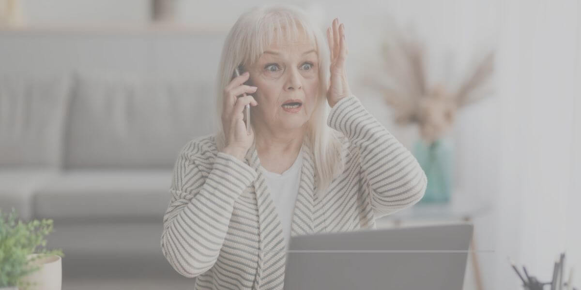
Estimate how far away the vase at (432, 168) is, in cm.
441.8
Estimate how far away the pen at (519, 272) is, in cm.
233.6
